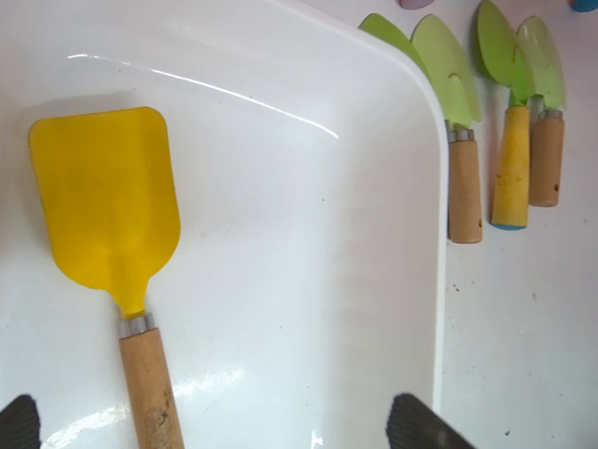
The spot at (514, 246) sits 15.8 in from the camera.
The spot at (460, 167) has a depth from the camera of 13.0 in.
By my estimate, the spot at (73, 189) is 6.2 in from the camera.
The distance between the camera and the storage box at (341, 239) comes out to 10.6 in.
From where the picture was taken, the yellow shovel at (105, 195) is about 6.5 in away.
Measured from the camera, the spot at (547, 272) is 16.9 in away.
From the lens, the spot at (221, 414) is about 8.6 in away.
